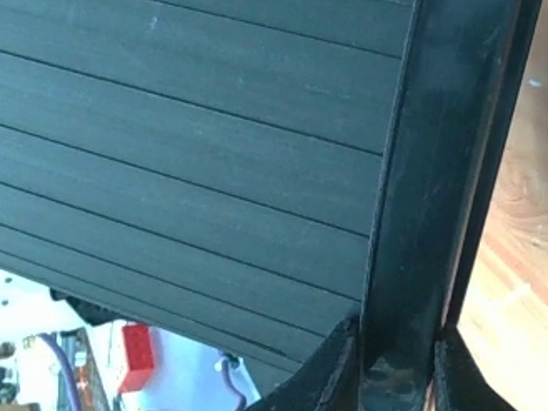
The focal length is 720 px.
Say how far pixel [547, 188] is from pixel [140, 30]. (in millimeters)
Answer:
211 mm
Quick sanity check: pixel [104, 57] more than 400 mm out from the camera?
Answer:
no
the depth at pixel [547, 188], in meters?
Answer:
0.321 m
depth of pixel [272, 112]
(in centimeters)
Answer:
17.2 cm
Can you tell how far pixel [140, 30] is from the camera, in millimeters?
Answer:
186 mm
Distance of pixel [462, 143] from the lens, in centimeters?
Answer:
12.0 cm
